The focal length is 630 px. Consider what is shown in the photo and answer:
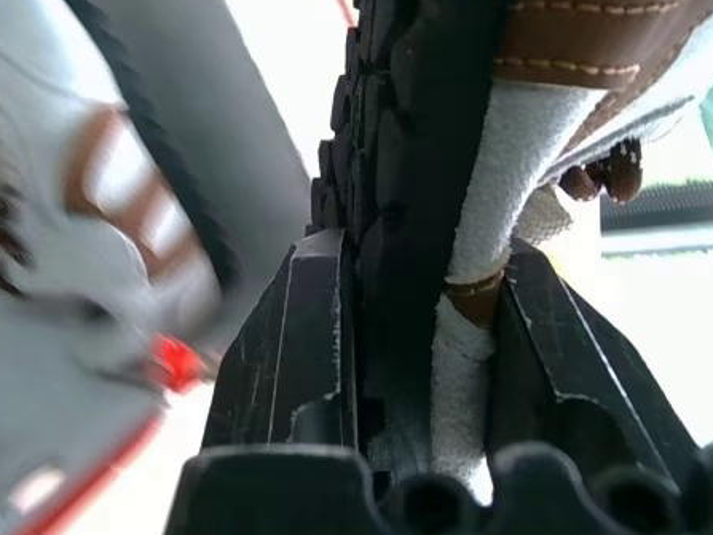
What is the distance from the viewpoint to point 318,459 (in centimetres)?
6.1

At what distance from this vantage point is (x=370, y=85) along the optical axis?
0.274ft

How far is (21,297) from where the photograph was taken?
8.29 inches

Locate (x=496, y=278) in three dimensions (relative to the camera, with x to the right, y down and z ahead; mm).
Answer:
(17, 1, 76)

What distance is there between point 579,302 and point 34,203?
0.193 metres

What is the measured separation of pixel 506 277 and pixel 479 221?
1.2 centimetres

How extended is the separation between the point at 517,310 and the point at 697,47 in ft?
0.122

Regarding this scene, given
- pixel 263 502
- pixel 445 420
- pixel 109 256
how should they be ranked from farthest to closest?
pixel 109 256 → pixel 445 420 → pixel 263 502

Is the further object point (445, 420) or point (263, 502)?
point (445, 420)

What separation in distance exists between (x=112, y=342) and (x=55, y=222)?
46mm

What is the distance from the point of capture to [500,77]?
0.228 ft

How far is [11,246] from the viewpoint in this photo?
0.685 feet

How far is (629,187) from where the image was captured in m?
0.119

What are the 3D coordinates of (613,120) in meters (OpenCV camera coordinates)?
(0.030, -0.017, 0.072)

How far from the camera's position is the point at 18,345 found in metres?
0.209

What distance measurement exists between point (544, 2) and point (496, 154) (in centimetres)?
1.7

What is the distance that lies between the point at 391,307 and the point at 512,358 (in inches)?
0.62

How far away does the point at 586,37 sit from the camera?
0.065 m

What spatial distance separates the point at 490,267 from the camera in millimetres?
74

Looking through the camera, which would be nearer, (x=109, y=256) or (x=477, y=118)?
(x=477, y=118)

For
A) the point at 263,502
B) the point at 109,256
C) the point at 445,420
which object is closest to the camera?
the point at 263,502

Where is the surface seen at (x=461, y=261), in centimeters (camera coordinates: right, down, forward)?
(1.2, -0.1, 7.3)

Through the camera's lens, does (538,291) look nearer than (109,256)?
Yes
